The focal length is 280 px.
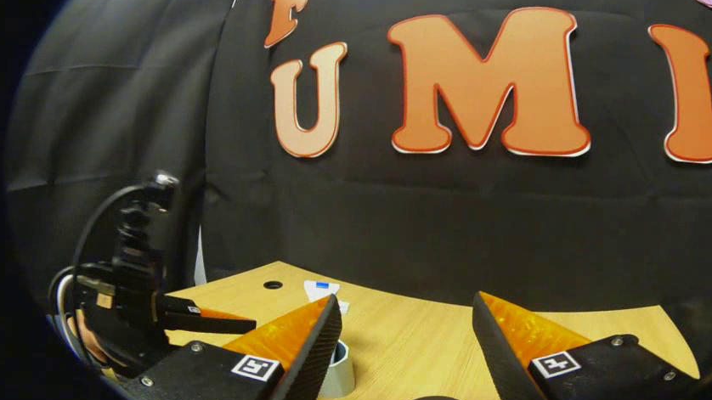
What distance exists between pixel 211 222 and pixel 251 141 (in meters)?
0.357

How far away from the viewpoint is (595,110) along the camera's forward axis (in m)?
0.268

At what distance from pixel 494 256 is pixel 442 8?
1.798 ft

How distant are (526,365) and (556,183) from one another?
388mm

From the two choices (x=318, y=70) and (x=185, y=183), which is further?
(x=185, y=183)

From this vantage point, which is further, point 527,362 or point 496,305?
point 496,305

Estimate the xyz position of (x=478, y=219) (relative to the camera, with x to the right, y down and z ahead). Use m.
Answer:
(0.215, 0.042, 0.445)

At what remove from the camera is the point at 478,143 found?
0.404m

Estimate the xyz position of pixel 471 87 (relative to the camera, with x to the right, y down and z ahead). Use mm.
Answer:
(184, -209, 382)

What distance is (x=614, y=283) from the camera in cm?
30.4

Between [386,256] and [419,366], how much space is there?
0.958 feet

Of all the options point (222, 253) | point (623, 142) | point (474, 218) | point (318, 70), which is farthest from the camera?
point (222, 253)

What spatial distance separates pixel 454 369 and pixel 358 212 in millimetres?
414

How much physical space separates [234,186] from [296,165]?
26.7 centimetres

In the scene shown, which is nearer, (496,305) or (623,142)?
(496,305)

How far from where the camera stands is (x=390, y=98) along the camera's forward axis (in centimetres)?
48.5

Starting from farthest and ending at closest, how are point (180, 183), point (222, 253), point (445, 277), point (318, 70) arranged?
point (222, 253) > point (180, 183) > point (318, 70) > point (445, 277)

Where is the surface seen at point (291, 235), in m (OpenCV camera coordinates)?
(-0.188, 0.117, 0.770)

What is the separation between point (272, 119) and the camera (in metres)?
0.725

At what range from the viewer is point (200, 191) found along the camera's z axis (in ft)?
2.740

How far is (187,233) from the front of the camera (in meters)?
0.819

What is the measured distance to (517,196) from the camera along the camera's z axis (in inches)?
15.37

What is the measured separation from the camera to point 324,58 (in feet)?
1.841
